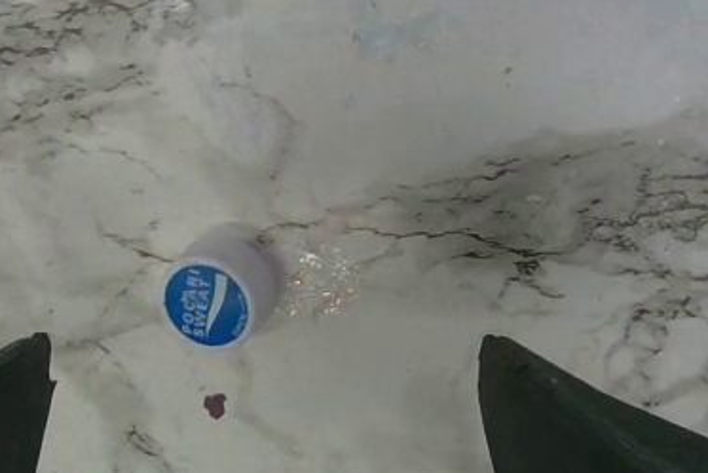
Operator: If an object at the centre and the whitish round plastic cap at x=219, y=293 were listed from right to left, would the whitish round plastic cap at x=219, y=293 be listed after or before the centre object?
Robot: After
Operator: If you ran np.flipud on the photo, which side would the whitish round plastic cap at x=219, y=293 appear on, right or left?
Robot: Left
